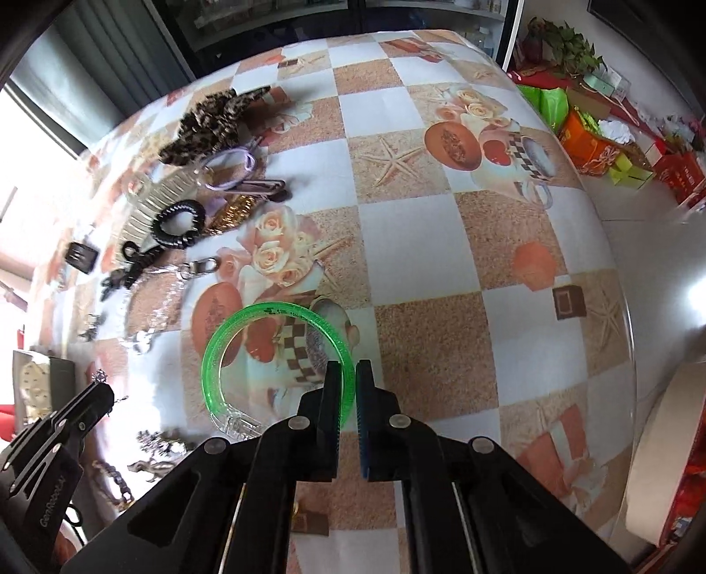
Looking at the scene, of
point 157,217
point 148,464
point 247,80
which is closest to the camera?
point 148,464

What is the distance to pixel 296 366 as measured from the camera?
146mm

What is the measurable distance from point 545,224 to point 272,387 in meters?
0.199

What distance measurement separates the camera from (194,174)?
0.178 meters

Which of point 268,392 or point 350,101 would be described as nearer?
point 268,392

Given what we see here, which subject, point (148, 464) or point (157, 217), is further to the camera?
point (157, 217)

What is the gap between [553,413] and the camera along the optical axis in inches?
4.51

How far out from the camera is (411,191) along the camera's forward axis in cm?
16.1

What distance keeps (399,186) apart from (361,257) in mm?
56

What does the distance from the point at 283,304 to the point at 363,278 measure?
4.7cm

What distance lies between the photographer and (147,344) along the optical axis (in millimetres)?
161

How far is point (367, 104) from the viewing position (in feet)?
0.617

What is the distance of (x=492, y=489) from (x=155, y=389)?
202mm

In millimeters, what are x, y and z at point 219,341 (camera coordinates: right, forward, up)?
(-69, 136, -21)

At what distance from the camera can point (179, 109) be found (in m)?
0.241

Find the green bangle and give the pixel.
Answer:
(230,339)

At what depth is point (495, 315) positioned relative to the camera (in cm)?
13.6

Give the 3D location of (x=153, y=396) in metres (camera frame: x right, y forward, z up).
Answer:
(-0.138, 0.151, -0.068)
